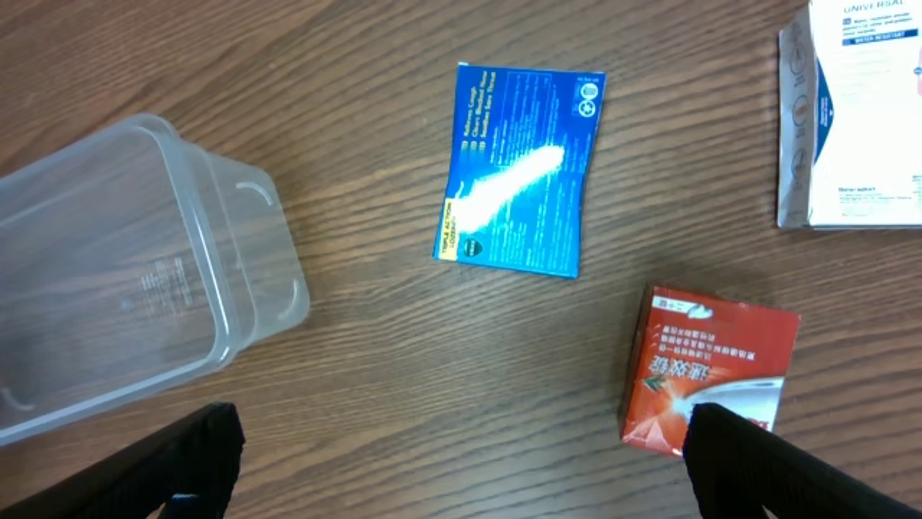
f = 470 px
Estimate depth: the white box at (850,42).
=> About 21.8 cm.
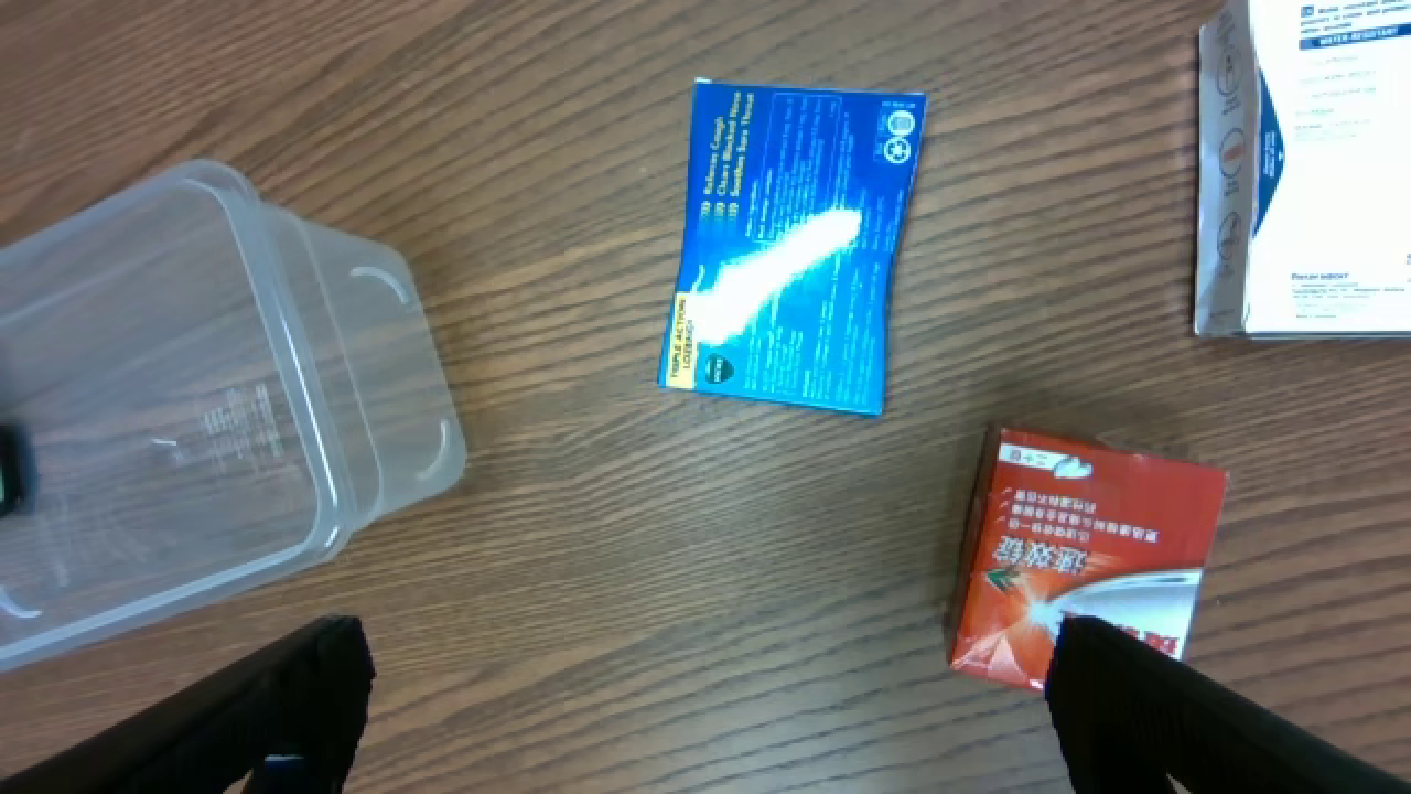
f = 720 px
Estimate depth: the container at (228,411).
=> About 34.0 cm.
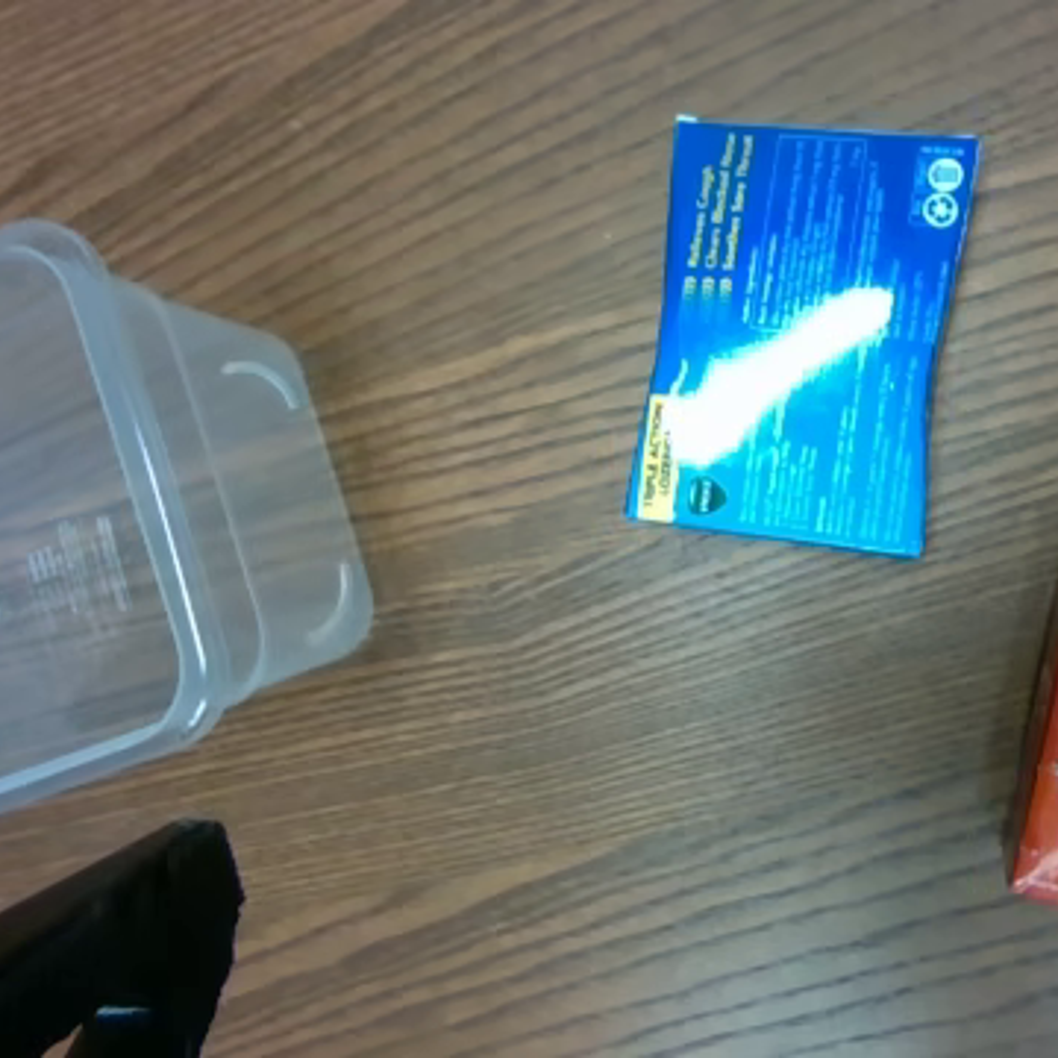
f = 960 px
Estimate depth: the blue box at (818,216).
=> About 25.3 cm.
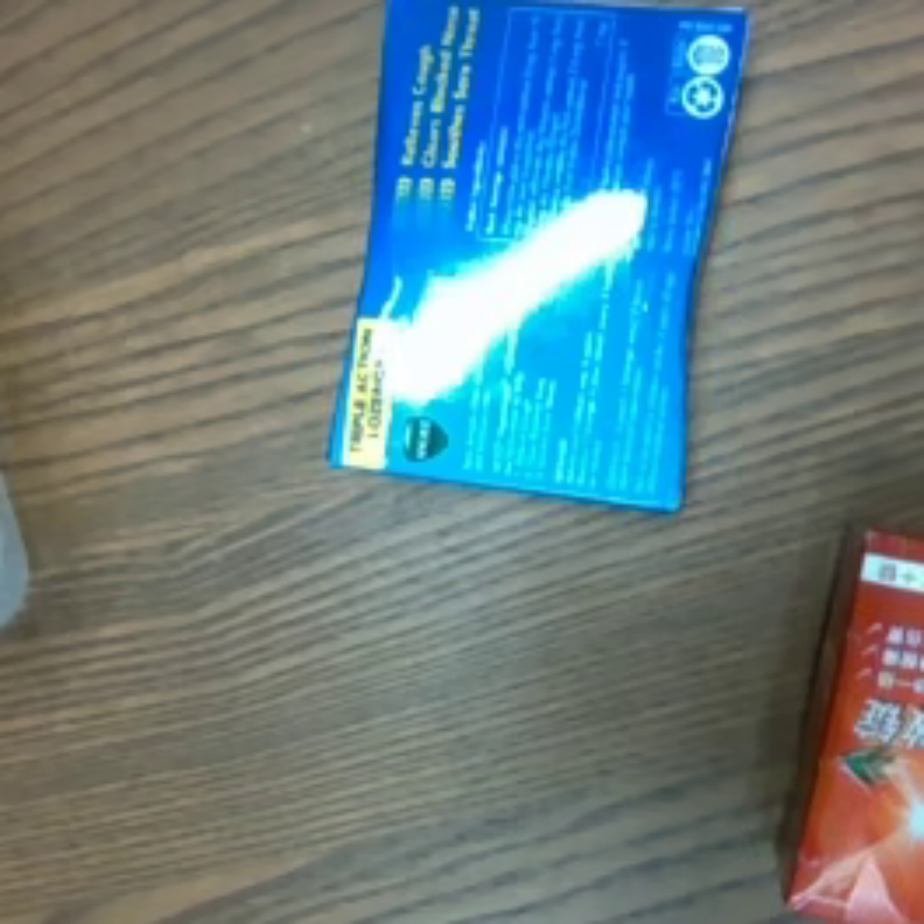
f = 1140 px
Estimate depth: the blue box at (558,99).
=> About 25.3 cm.
